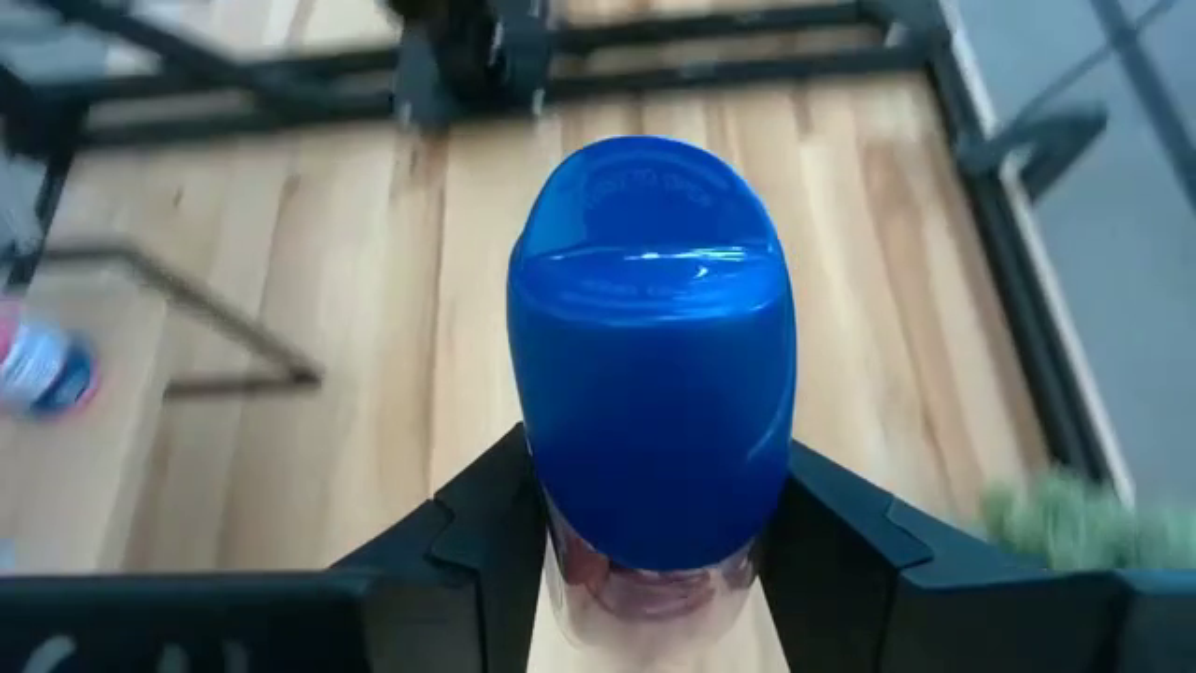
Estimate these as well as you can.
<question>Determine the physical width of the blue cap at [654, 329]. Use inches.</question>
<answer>1.4 inches</answer>
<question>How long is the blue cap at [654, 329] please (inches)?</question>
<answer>2.3 inches</answer>
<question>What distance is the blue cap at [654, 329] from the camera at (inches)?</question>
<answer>2.6 inches</answer>
